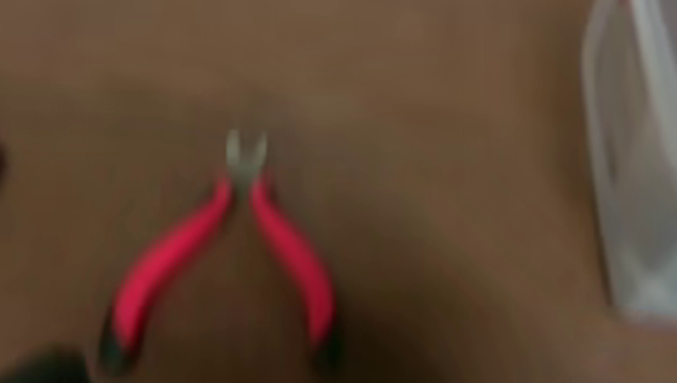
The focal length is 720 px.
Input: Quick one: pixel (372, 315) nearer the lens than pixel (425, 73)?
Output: yep
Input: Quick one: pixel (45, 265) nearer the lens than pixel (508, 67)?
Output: yep
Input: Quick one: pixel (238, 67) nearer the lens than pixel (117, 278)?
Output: nope
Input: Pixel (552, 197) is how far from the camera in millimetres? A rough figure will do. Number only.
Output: 313
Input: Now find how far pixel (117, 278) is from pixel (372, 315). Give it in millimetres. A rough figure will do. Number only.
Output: 96
